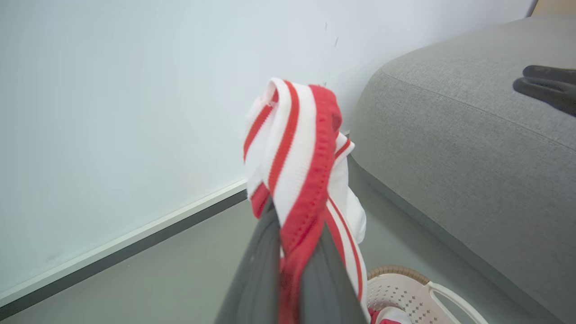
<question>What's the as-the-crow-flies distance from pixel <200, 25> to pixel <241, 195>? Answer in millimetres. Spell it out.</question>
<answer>Three hundred seventy-six millimetres</answer>
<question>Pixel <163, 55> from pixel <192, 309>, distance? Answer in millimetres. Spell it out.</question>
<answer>Four hundred forty-six millimetres</answer>
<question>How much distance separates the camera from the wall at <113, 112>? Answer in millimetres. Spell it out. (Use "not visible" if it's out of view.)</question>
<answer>Three hundred twenty-five millimetres</answer>
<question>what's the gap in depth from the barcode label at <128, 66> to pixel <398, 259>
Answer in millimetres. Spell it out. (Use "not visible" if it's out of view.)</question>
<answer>not visible</answer>
